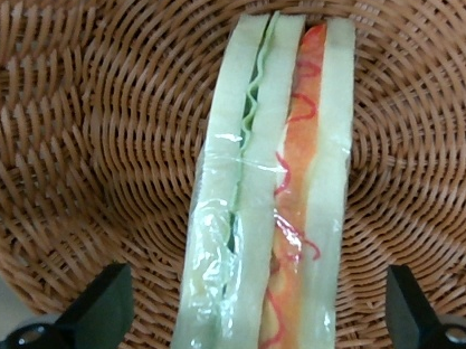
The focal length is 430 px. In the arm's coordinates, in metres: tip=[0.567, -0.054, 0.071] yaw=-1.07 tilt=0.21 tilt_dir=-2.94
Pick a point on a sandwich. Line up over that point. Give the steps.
Sandwich: at (270, 227)
Going straight down, the gripper lands at: (262, 271)
Gap right in the image: about 0.005 m
Gap up in the image: about 0.030 m
Image right, in the arm's axes = (cos(yaw), sin(yaw)) = (cos(-1.07), sin(-1.07)) = (0.480, -0.877)
Image up, in the arm's axes = (-sin(yaw), cos(yaw)) = (0.877, 0.480)
Move = gap right * image right + gap up * image up = 0.005 * (0.480, -0.877) + 0.030 * (0.877, 0.480) = (0.029, 0.010) m
Target = tip + move = (0.567, -0.054) + (0.029, 0.010) = (0.596, -0.044) m
Distance to move = sqrt(0.029^2 + 0.010^2) = 0.031 m
Already lined up (within 0.02 m)? 0.031 >= 0.02, so no
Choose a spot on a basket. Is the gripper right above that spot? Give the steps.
Basket: at (68, 82)
Going straight down, the gripper lands at: (262, 271)
Gap right in the image: about -0.096 m
Gap up in the image: about 0.058 m
Image right, in the arm's axes = (cos(yaw), sin(yaw)) = (cos(-1.07), sin(-1.07)) = (0.480, -0.877)
Image up, in the arm's axes = (-sin(yaw), cos(yaw)) = (0.877, 0.480)
Move = gap right * image right + gap up * image up = -0.096 * (0.480, -0.877) + 0.058 * (0.877, 0.480) = (0.005, 0.112) m
Target = tip + move = (0.567, -0.054) + (0.005, 0.112) = (0.572, 0.058) m
Distance to move = sqrt(0.005^2 + 0.112^2) = 0.112 m
Lined up (within 0.02 m)? 0.112 >= 0.02, so no
